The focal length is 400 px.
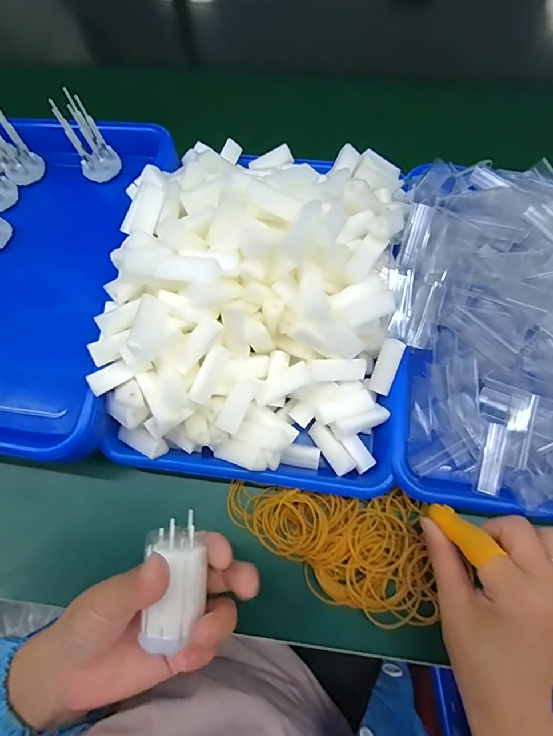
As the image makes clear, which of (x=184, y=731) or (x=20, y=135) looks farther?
(x=20, y=135)

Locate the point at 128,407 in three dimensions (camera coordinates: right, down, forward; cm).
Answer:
(-10.7, 2.8, 29.0)

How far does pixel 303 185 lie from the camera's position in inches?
12.96

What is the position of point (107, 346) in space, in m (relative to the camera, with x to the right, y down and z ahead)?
(-0.125, -0.016, 0.297)

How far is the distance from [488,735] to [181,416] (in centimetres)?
27.3

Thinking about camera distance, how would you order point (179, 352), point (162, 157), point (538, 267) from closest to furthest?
1. point (179, 352)
2. point (538, 267)
3. point (162, 157)

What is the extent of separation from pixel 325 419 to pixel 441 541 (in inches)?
4.58

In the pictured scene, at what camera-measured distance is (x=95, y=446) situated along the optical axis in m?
0.323

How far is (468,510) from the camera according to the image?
30.4 cm

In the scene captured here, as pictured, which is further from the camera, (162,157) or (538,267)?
(162,157)

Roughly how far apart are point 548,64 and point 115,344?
259.8 centimetres

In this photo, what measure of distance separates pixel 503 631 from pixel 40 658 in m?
0.275

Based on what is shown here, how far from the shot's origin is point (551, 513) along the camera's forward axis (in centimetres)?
28.9

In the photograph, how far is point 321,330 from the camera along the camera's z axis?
29.7 cm

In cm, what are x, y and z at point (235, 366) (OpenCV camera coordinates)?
(-3.2, -0.1, 31.6)

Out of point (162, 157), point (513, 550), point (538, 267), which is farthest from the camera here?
point (162, 157)

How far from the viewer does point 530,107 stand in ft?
6.695

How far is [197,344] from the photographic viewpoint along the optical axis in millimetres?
302

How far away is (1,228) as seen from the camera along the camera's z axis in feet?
1.280

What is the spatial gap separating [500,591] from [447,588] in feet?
0.127

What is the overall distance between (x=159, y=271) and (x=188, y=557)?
7.55 inches

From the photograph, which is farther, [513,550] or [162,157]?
[162,157]

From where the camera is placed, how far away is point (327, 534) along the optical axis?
0.310 m
